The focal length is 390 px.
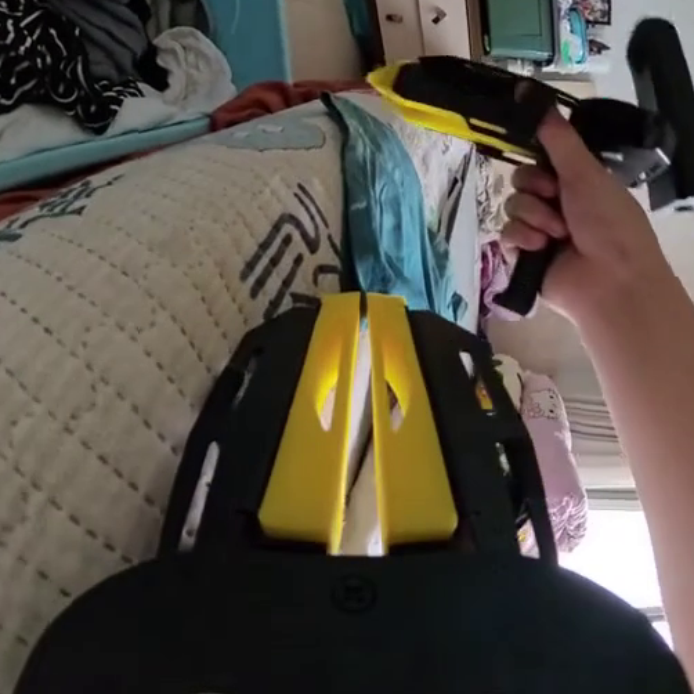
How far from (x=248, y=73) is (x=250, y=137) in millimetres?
359

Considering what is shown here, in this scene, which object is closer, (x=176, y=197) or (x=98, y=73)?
(x=176, y=197)

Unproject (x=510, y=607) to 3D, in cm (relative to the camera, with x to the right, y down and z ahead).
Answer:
(2.3, 3.9, 4.7)

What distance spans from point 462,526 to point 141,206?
129 mm

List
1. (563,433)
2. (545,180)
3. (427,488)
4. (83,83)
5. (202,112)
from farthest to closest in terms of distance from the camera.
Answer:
(563,433) → (202,112) → (83,83) → (545,180) → (427,488)

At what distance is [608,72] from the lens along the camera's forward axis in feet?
4.086

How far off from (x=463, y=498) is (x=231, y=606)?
0.044m

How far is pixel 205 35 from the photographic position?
1.258 feet

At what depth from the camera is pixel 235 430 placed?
0.080 metres

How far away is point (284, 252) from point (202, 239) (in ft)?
0.130

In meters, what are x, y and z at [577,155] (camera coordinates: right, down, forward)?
(0.113, -0.091, 0.153)

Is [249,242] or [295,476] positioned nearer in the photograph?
[295,476]

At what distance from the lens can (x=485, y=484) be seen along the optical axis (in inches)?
2.74

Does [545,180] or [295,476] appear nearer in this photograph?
[295,476]

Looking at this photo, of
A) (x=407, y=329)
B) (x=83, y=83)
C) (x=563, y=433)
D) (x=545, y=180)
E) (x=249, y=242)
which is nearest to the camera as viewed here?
(x=407, y=329)

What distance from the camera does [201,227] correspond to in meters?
0.121

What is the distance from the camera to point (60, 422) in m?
0.072

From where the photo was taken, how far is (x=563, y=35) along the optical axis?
1.059 m

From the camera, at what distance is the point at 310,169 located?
18.4 centimetres

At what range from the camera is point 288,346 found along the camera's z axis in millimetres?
100

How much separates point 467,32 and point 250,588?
5.149 ft

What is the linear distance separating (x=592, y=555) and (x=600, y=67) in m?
2.512

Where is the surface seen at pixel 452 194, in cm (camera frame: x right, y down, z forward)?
(17.6, -25.0, 59.3)
